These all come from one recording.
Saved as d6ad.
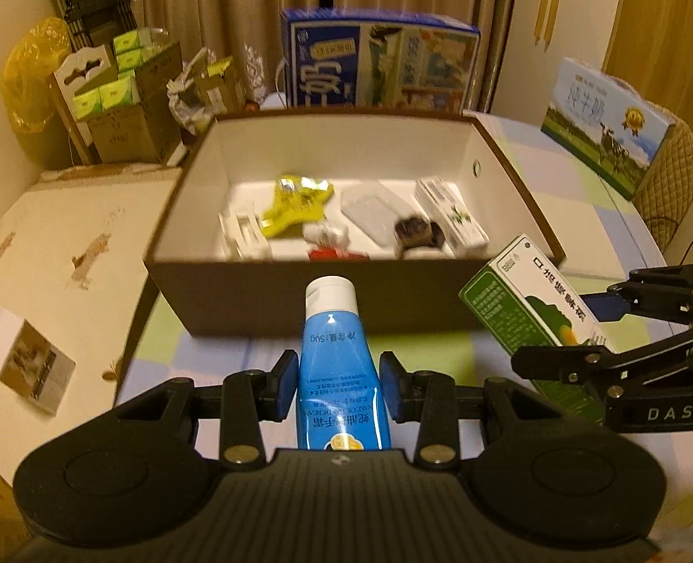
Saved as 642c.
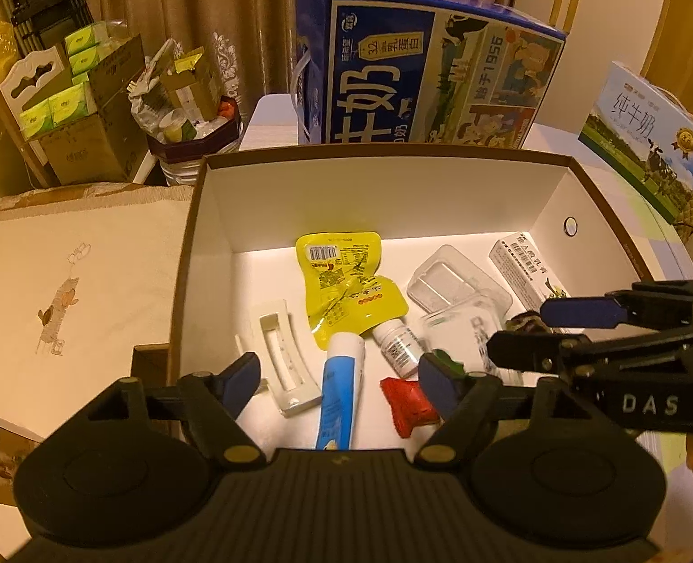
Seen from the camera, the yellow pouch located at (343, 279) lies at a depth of 11in.
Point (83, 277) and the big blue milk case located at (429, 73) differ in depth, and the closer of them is the big blue milk case located at (429, 73).
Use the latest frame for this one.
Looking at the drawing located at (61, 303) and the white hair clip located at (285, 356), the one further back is the drawing.
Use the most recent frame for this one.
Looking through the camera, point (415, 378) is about 10in away.
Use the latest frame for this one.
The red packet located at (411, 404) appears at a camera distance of 9in.
